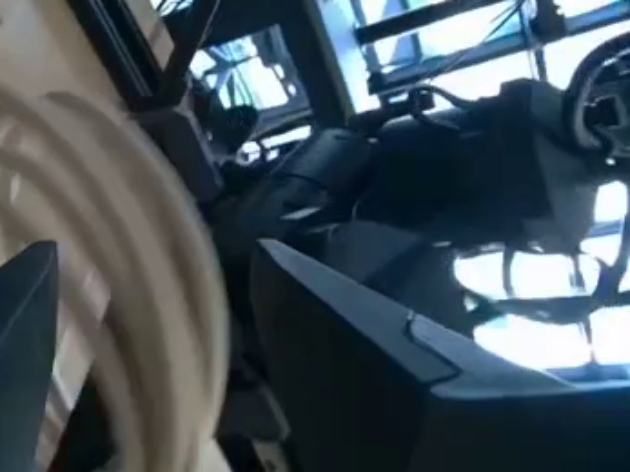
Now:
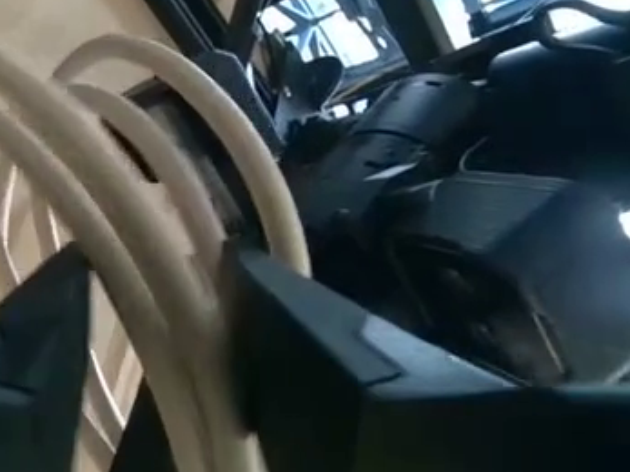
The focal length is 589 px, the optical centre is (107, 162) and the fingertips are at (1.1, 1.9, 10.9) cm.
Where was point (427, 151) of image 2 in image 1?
[329, 196]
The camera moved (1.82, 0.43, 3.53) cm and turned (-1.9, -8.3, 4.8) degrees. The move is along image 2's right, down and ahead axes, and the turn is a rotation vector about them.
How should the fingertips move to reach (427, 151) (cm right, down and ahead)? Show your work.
Match in image 1: (329, 196)
Lens distortion: small
Corrected for the turn = (329, 196) rotated by (1.9, 8.3, -4.8) degrees = (434, 154)
Disparity in x = 434 − 427 = 7 px, too small to triangulate
Estimated depth ≈ 19.2 cm
Right of the camera = (x − centre x) × depth ÷ focal length = (427 − 107) × 19.2 ÷ 589 = 10.4 cm
Down from the camera = (y − centre y) × depth ÷ focal length = (151 − 162) × 19.2 ÷ 589 = -0.4 cm
Offset = (right, down, depth) − fingertips = (10.4, -0.4, 19.2) − (1.1, 1.9, 10.9) = (9.3, -2.3, 8.3) cm
Between the fingers? no
